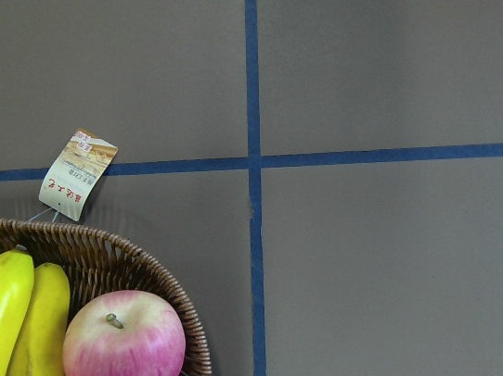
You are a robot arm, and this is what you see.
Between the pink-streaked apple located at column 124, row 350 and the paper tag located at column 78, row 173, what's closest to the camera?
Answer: The pink-streaked apple
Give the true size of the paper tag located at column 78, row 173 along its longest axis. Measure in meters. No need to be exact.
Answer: ~0.07 meters
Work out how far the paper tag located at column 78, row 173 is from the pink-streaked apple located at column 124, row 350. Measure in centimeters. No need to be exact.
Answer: ~16 centimeters
